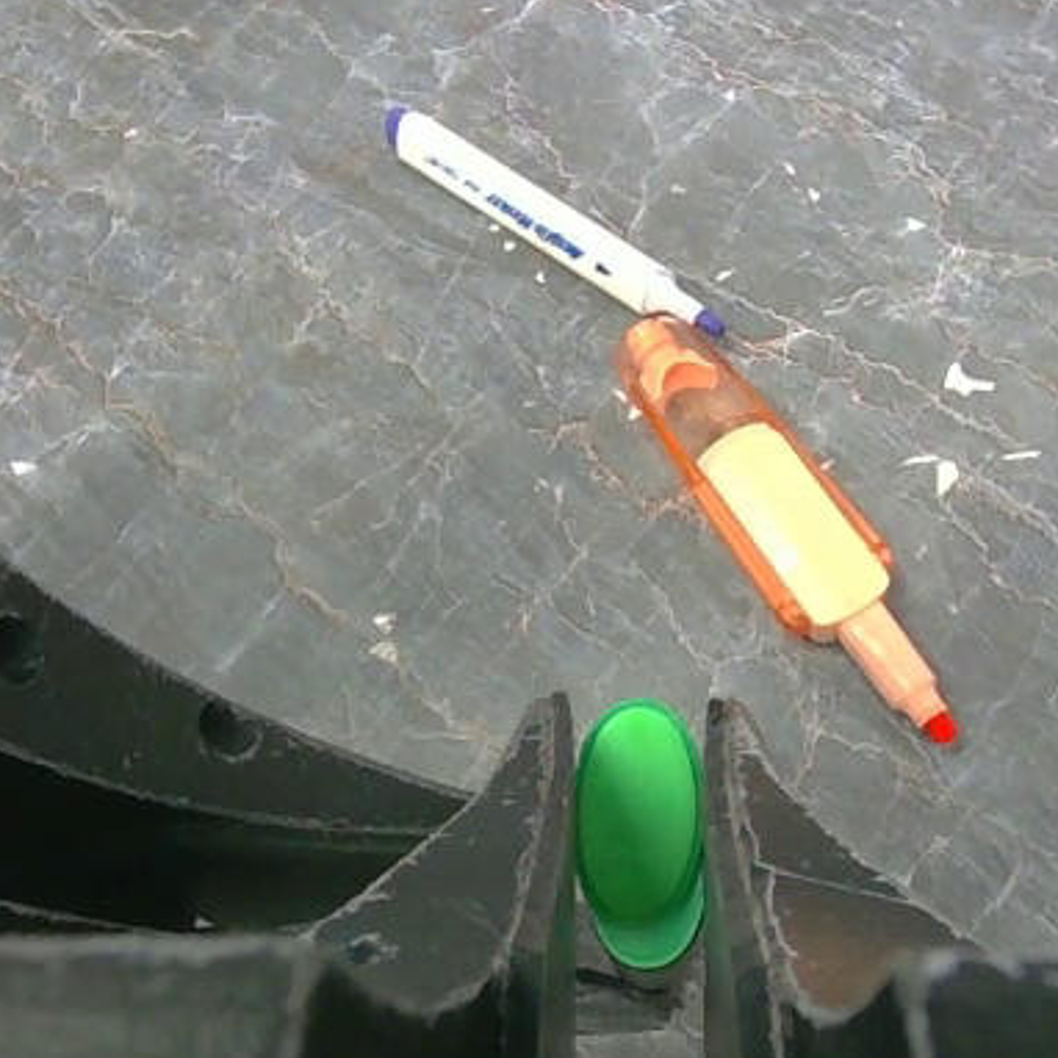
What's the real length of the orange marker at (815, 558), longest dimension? 11.7 centimeters
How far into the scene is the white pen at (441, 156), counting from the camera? 30.5 centimeters
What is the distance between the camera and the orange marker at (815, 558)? 24.6 centimeters
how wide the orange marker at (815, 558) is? 2.6 centimeters
